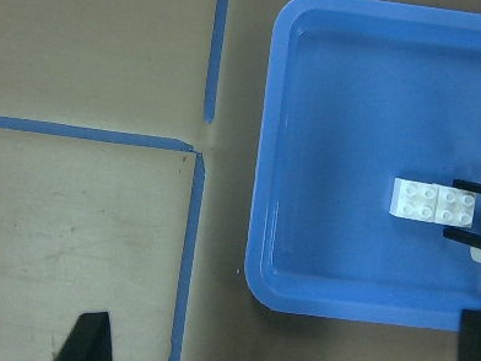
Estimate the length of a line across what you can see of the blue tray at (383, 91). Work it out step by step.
Physical size ≈ 24.2 cm
Opposite edges: (419, 326), (458, 13)
Size in pixels = √((458 - 419)² + (326 - 13)²) = 315 px
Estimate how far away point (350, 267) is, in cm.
47.8
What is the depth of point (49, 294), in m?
0.474
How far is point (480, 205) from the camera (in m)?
0.474
